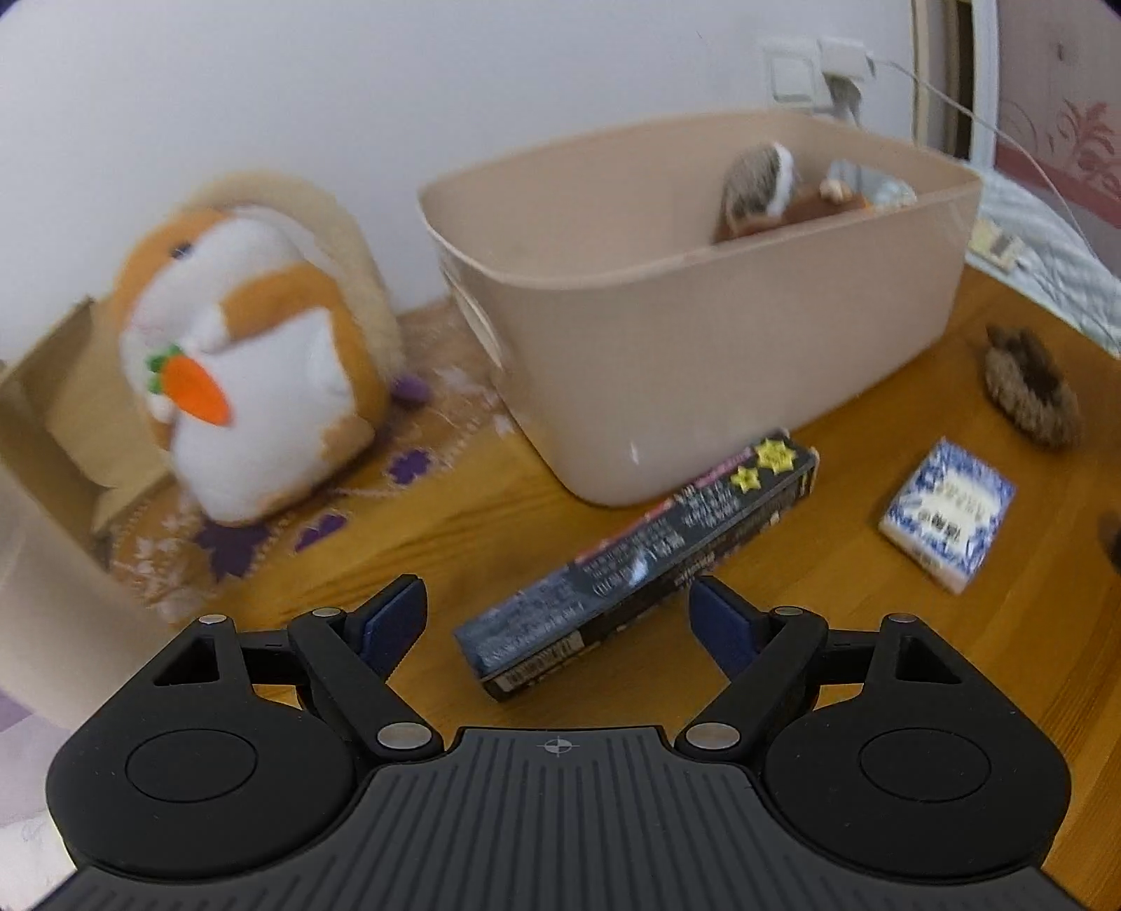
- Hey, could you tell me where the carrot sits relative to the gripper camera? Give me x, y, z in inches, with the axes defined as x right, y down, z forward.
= (-6.5, -1.2, 7.7)
